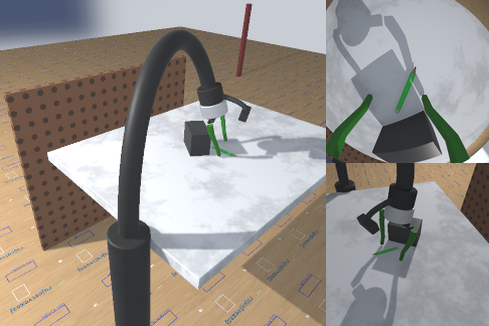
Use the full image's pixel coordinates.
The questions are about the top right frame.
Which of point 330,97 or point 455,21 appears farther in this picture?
point 330,97

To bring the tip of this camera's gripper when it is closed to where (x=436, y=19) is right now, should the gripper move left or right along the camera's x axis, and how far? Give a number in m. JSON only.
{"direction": "right", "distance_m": 0.075}

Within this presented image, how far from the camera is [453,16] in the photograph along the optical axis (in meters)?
0.101

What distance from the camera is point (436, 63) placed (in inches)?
4.74

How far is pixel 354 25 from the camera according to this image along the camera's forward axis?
10.3cm

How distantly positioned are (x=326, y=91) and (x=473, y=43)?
397 millimetres

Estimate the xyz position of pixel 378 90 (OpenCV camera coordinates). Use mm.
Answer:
(-52, 17, 129)

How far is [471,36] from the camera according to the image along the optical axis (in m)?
0.108

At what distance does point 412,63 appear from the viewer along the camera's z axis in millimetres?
121

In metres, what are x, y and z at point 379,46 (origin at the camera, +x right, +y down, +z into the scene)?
(-0.047, -0.059, 0.115)

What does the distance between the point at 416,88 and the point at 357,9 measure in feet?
0.736

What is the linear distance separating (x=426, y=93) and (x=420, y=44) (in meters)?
0.083

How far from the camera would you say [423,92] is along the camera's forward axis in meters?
0.130

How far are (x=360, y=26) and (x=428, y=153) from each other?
25.1cm

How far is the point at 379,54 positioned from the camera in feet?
0.385

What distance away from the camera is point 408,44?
0.377 feet

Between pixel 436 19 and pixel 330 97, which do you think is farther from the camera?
pixel 330 97

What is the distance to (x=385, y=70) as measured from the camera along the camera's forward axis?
0.123 metres

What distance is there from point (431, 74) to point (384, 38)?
0.333 feet

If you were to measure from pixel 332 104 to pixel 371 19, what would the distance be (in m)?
0.243

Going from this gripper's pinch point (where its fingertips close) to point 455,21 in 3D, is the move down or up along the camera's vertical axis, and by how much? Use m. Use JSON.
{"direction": "up", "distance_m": 0.150}

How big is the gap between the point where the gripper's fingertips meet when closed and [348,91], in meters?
0.108

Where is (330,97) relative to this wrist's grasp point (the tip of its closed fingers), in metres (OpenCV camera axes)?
(-0.201, 0.019, 0.012)

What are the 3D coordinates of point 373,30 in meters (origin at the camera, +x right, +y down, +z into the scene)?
(-0.061, -0.095, 0.108)
